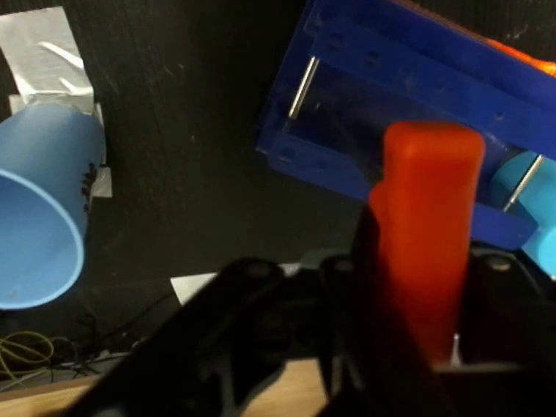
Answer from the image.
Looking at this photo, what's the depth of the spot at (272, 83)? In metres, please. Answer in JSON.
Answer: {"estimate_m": 0.374}
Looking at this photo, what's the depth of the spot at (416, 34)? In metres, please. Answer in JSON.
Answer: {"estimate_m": 0.317}
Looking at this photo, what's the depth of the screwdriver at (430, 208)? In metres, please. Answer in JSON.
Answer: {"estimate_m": 0.119}
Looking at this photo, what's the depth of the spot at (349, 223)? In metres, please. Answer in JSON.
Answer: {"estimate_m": 0.443}
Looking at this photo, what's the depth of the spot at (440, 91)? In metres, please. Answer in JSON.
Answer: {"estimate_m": 0.320}
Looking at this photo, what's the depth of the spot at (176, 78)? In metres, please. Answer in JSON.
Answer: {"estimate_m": 0.373}
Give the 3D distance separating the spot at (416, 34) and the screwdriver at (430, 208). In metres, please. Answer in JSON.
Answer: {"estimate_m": 0.229}
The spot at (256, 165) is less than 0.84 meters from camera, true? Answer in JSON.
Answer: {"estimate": true}
